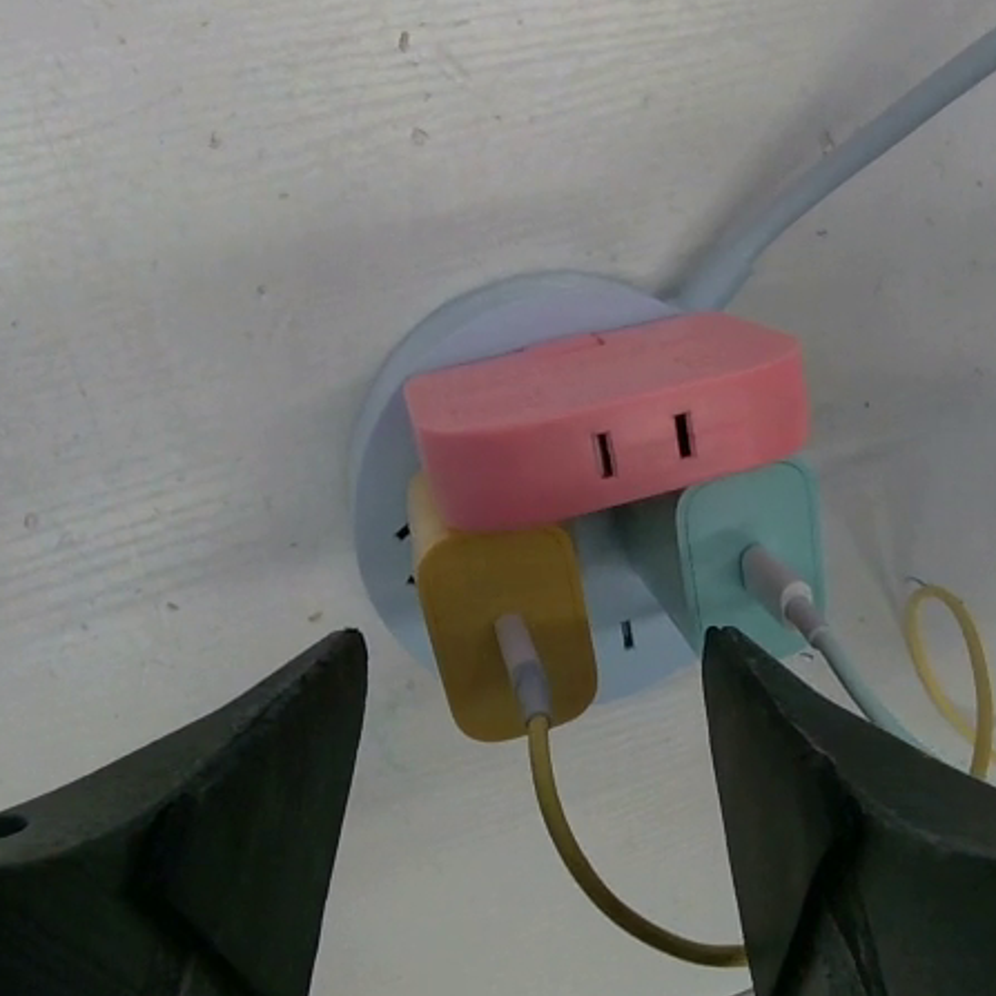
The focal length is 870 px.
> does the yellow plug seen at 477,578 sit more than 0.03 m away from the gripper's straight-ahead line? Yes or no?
No
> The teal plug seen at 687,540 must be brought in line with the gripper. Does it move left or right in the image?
left
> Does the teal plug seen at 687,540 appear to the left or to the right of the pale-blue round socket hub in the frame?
right
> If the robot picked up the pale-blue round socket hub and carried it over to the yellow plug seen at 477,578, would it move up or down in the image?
down
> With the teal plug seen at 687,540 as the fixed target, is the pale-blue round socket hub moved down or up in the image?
down
